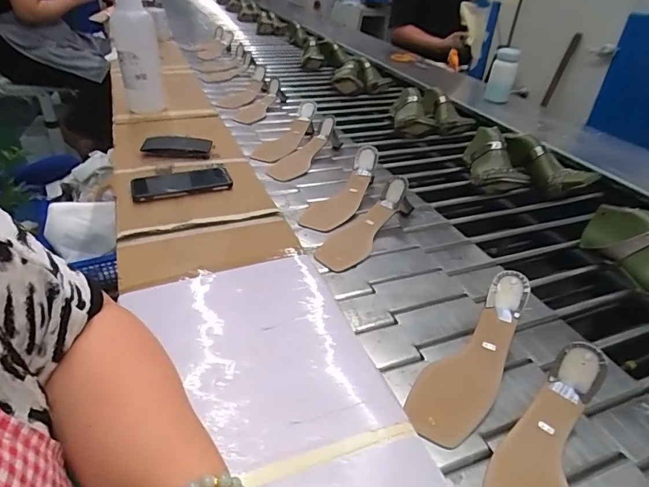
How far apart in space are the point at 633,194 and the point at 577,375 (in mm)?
610

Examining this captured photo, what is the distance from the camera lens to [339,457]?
1.212 ft

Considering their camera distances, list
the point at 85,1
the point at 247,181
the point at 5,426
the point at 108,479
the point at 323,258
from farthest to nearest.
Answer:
the point at 85,1
the point at 247,181
the point at 323,258
the point at 108,479
the point at 5,426

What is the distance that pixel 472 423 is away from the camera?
452 mm

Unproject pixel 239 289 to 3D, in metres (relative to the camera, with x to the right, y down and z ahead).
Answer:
(-0.107, 0.058, 0.536)

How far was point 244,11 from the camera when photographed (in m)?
2.472

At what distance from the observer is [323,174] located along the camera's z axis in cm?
95.5

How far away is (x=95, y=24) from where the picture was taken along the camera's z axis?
202.2 centimetres

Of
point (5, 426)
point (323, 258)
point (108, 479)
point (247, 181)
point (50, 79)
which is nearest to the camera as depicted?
point (5, 426)

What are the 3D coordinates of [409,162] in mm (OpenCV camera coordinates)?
(206, -197, 1041)

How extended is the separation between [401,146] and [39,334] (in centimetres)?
104.1

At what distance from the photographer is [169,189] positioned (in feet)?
2.399

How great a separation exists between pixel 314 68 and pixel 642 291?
4.682ft

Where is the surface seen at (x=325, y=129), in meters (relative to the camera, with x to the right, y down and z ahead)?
(0.002, -0.264, 0.997)

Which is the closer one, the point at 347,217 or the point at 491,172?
the point at 347,217

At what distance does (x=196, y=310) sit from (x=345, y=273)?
0.243 meters

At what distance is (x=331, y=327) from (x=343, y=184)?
0.439 m

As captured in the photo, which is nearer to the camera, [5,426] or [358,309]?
[5,426]

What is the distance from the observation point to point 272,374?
450 mm

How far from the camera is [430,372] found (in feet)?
1.631

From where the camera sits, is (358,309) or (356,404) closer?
(356,404)

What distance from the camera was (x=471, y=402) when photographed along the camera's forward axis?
0.465 metres

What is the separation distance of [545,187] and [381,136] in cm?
46.2
